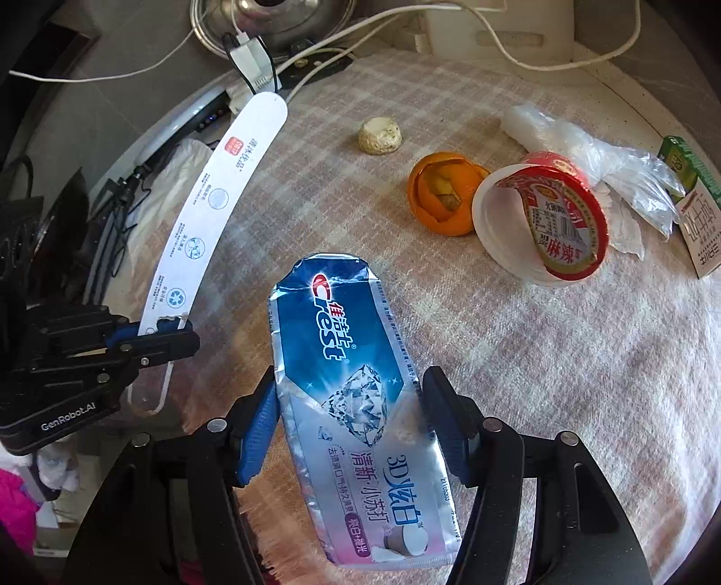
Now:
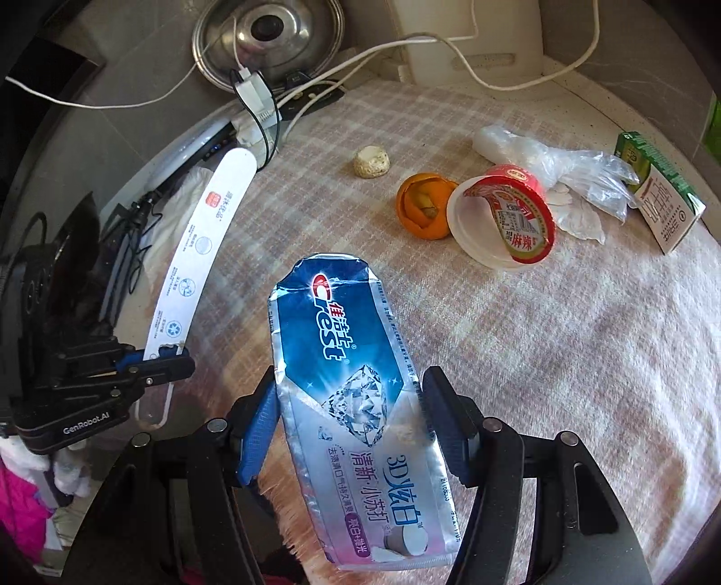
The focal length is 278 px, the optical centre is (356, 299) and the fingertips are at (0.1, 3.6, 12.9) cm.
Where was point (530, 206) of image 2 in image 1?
[583, 212]
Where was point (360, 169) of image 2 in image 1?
[366, 144]
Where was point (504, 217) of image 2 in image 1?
[540, 216]
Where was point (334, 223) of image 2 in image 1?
[331, 207]
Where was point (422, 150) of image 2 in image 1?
[440, 125]
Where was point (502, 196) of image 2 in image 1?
[543, 192]
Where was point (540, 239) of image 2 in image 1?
[586, 254]
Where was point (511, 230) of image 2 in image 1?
[547, 234]
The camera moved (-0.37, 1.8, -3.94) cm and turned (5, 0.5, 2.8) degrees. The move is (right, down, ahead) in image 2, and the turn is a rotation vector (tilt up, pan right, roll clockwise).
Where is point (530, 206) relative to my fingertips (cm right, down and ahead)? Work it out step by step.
In image 1: (583, 212)
Lens distortion: too large to triangulate
Depth ~ 13.0 cm
Right of the camera ~ 9.9 cm
Down from the camera ~ -5.3 cm
From the fingertips = (right, down, depth) - fingertips = (9.9, -5.3, 13.0) - (0.1, 3.6, 12.9) = (9.8, -8.9, 0.1) cm
Between the fingers? no
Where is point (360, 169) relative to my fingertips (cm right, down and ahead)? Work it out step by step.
In image 1: (366, 144)
Lens distortion: too large to triangulate
Depth ~ 24.9 cm
Right of the camera ~ 0.4 cm
Down from the camera ~ -12.5 cm
From the fingertips = (right, down, depth) - fingertips = (0.4, -12.5, 24.9) - (0.1, 3.6, 12.9) = (0.3, -16.1, 12.0) cm
Between the fingers? no
